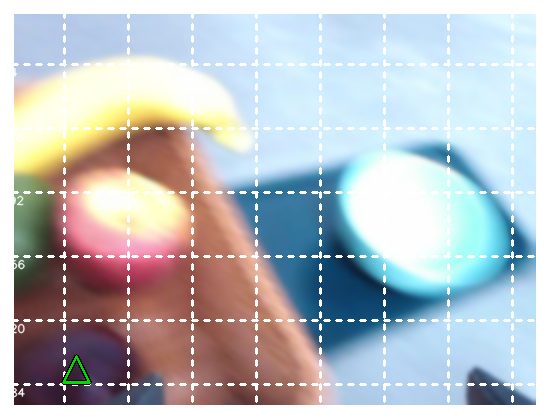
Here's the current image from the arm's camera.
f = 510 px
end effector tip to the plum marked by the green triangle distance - 167 millimeters
